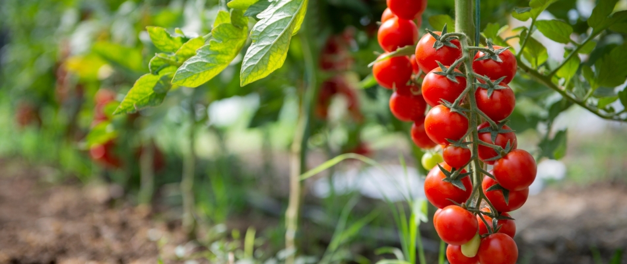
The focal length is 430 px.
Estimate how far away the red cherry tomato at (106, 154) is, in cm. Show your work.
Edge pixels: (108, 140), (117, 167)
Actual size ≈ 8.6 cm
Size in the image = √((117 - 108)² + (167 - 140)²) = 28 px
Distance = focal length × actual size / size in the image = 430 × 8.6 / 28 = 132.1 cm
